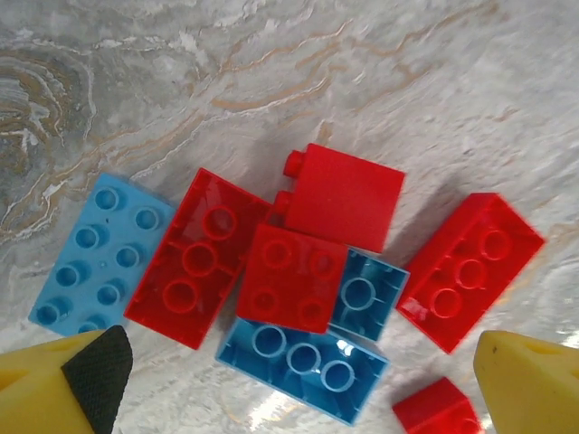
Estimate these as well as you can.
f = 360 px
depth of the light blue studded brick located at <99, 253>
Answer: 134 mm.
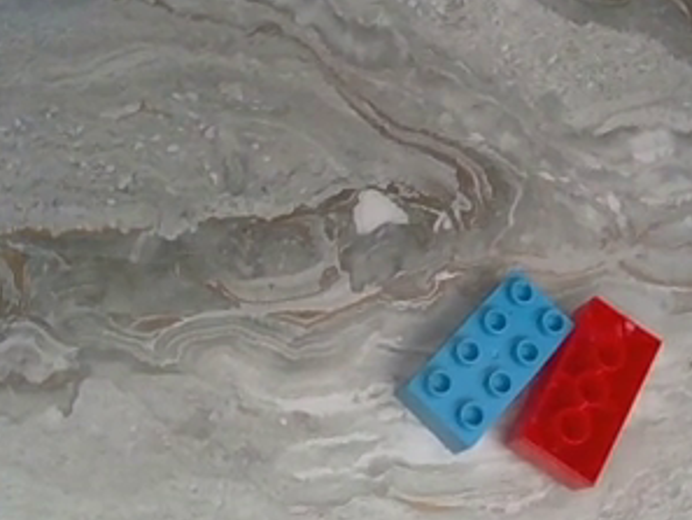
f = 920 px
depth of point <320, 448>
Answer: 331 mm.
